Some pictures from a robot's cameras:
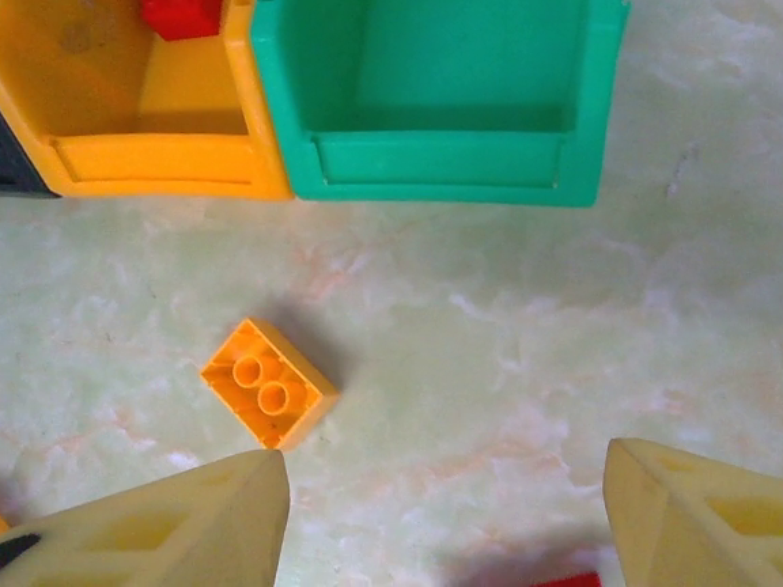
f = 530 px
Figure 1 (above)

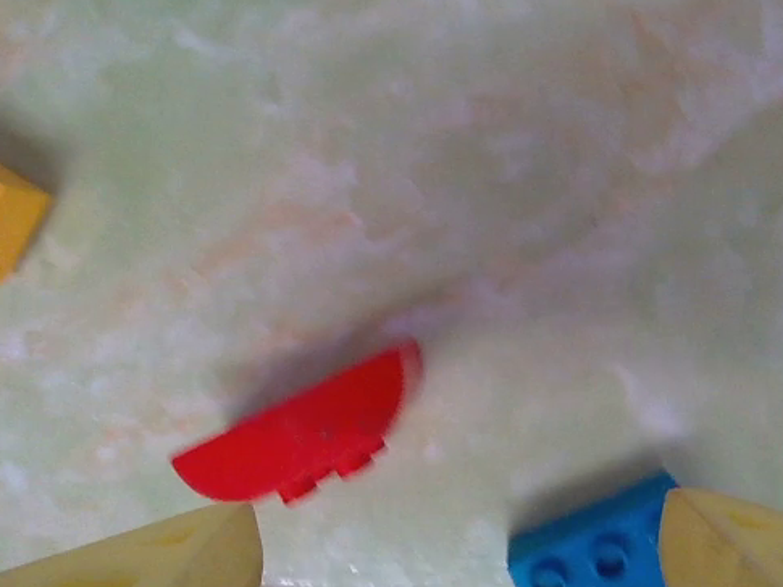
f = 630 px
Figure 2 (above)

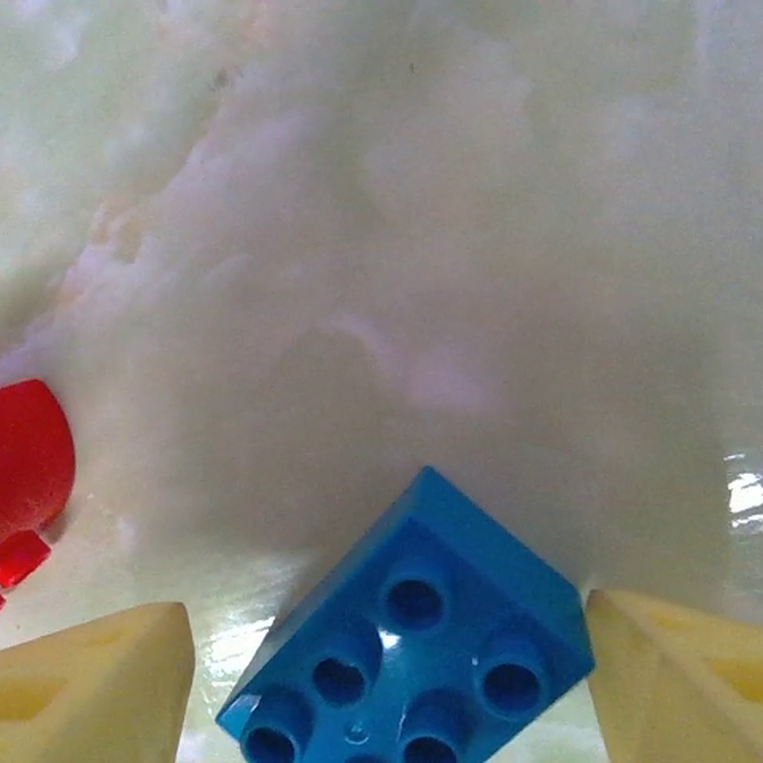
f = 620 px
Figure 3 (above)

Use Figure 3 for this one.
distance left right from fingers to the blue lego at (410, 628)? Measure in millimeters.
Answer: 3 millimetres right
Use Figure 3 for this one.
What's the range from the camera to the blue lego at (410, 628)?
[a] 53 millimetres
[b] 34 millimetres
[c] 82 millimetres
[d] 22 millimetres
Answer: [c] 82 millimetres
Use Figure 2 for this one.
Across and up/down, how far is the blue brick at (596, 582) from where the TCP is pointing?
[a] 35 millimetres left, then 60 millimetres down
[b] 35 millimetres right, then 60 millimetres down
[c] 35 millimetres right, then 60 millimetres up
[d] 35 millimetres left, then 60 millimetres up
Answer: [b] 35 millimetres right, then 60 millimetres down
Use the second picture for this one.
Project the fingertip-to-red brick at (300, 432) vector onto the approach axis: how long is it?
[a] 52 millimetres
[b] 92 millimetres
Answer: [a] 52 millimetres
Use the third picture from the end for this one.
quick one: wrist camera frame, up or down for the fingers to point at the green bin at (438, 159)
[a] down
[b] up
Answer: [b] up
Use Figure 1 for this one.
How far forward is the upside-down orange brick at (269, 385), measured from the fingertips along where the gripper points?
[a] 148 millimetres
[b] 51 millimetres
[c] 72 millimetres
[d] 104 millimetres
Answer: [d] 104 millimetres
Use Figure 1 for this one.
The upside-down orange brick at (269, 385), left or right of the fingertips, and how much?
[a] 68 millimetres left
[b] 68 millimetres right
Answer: [a] 68 millimetres left
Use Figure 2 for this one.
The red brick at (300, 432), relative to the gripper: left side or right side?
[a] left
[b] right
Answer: [a] left
